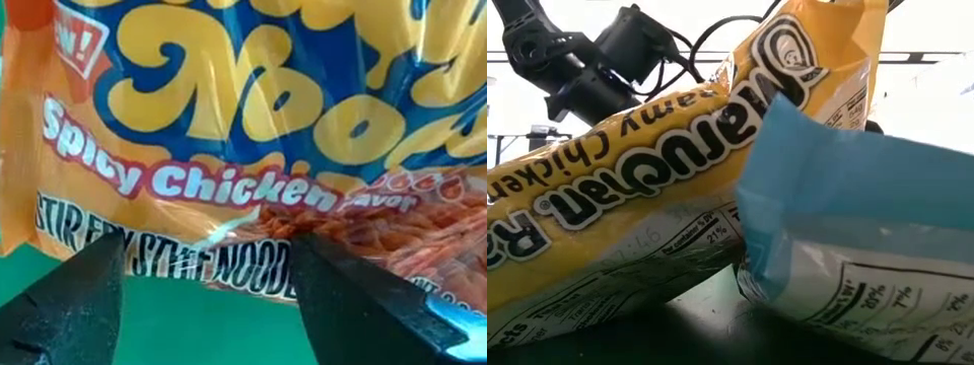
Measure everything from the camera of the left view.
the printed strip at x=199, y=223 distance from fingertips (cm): 2.0
